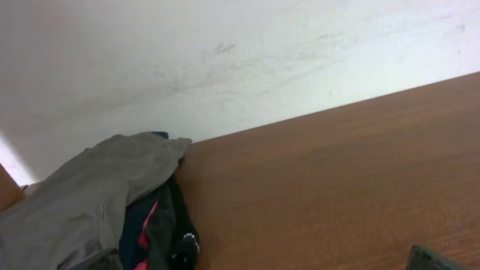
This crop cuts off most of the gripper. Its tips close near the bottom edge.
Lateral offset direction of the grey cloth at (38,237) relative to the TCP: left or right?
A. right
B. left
B.
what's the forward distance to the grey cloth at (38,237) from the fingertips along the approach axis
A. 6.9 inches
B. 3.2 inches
A.
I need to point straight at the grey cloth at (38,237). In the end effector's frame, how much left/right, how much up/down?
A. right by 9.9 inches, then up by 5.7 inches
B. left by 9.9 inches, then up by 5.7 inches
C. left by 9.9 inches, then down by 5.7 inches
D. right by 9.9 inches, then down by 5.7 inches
C.
